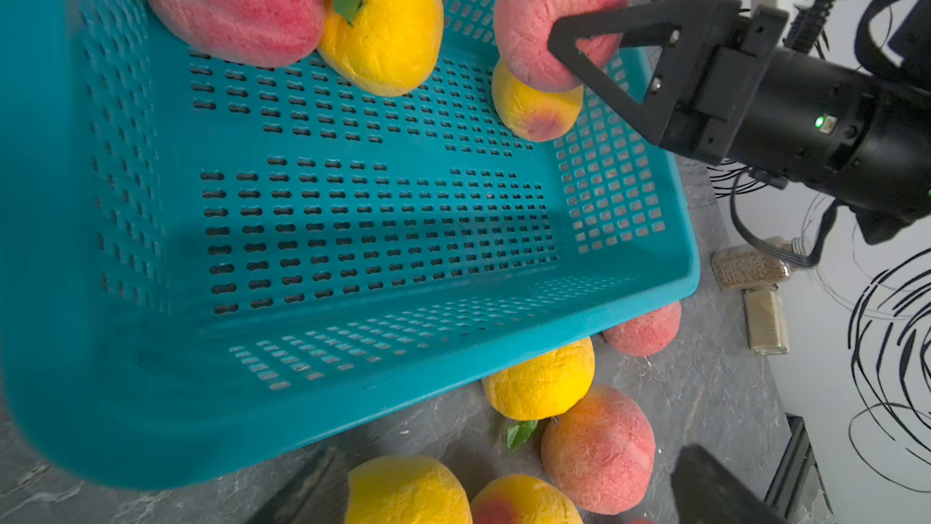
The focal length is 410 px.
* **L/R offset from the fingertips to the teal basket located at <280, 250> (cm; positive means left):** 12.2
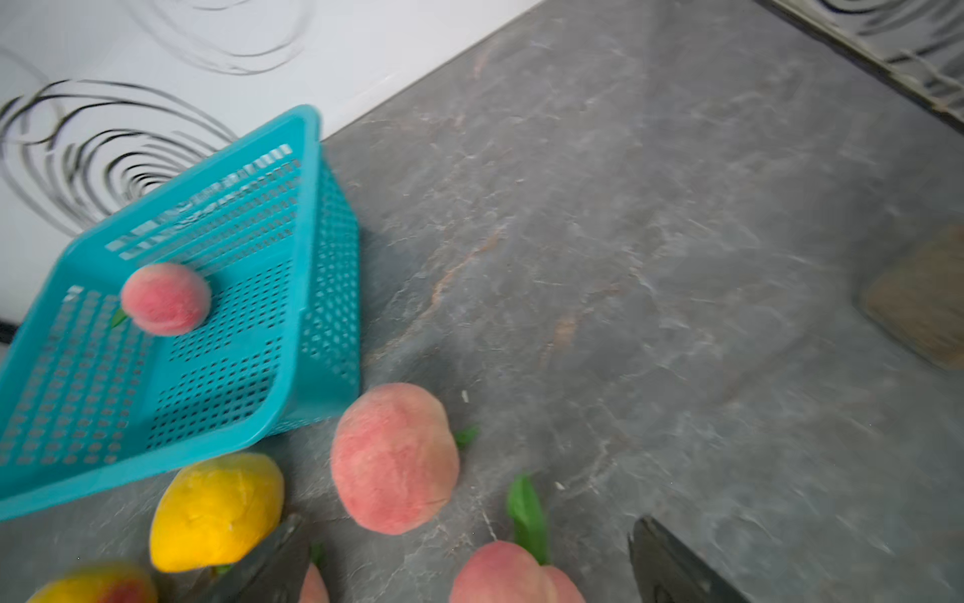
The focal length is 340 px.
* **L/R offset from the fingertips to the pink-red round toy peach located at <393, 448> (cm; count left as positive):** 4.9
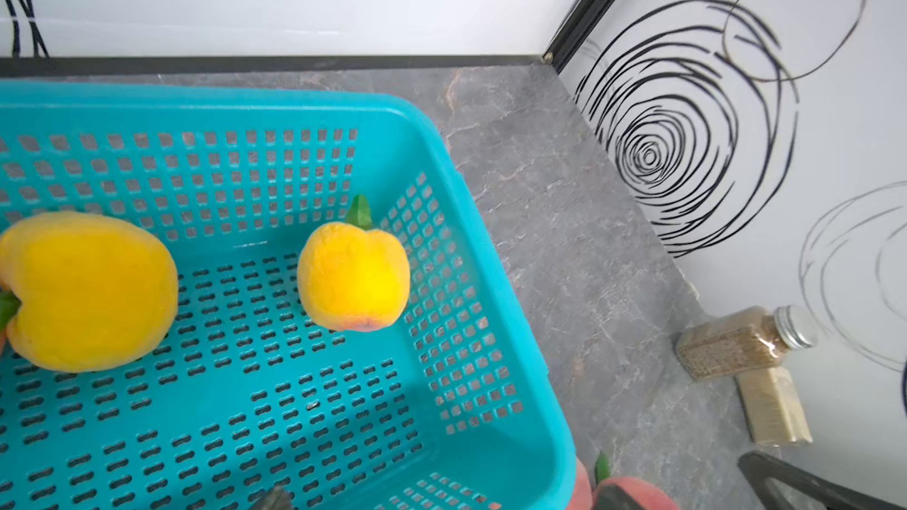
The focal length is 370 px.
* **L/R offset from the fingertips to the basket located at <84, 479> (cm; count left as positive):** 19.6
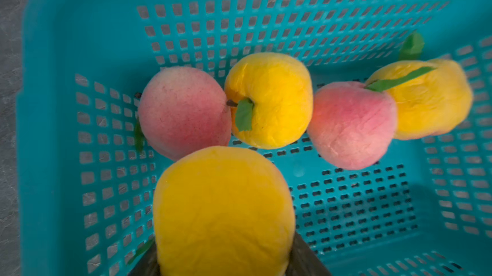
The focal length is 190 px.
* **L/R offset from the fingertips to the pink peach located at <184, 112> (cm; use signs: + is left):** 2.9
